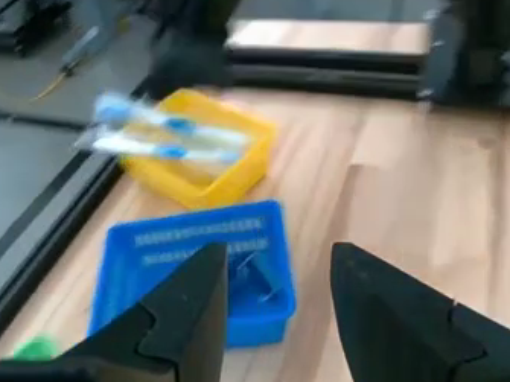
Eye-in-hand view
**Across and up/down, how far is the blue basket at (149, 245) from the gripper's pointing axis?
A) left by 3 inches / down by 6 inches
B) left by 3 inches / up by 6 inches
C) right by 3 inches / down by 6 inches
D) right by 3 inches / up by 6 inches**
A) left by 3 inches / down by 6 inches

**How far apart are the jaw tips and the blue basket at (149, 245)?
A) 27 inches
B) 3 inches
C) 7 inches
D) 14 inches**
D) 14 inches

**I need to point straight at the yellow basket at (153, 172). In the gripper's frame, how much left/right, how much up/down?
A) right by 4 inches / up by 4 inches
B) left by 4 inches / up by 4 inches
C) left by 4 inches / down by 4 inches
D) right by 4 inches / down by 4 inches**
C) left by 4 inches / down by 4 inches

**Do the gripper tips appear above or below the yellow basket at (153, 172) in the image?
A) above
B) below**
B) below

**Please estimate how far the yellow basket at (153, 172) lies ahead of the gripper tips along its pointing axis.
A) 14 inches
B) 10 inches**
A) 14 inches

